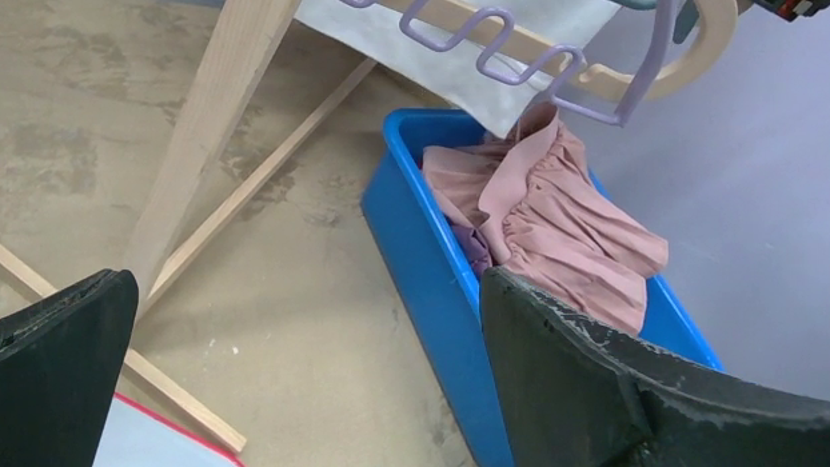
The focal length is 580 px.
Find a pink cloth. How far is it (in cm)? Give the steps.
Position in the image: (513, 188)
Edge pixels: (484, 142), (638, 330)
Size in the image = √((638 - 484)² + (330 - 142)²) = 243 px
Real size ≈ 25.2 cm
Depth = focal length · real size / size in the image = 580 · 25.2 / 243 = 60.1 cm
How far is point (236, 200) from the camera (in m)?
0.553
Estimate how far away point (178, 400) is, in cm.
44.2
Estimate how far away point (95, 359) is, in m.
0.124
